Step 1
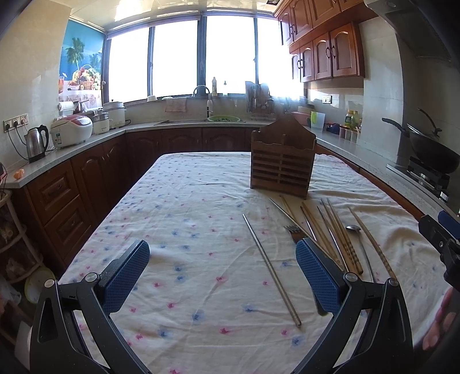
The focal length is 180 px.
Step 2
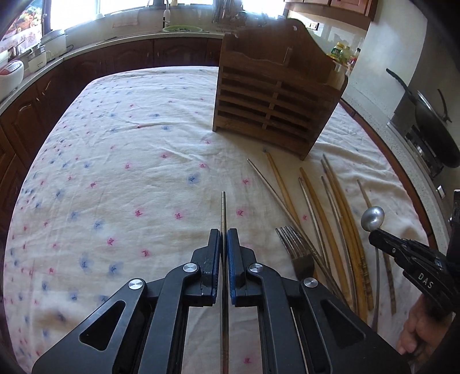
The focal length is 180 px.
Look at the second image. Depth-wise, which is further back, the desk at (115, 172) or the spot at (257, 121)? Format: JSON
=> {"result": "spot at (257, 121)"}
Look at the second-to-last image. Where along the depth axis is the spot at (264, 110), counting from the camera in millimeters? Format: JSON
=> {"result_mm": 1657}
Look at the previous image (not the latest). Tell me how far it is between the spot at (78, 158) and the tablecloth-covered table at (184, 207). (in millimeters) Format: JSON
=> {"result_mm": 944}
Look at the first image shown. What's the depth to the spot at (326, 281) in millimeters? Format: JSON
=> {"result_mm": 64}
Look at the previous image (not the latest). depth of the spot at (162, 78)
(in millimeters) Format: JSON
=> {"result_mm": 1812}
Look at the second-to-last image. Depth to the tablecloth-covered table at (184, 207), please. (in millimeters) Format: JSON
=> {"result_mm": 349}
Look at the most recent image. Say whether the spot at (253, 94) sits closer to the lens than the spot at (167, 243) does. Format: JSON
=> {"result": false}
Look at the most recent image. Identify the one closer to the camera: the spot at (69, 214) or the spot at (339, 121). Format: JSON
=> {"result": "spot at (69, 214)"}
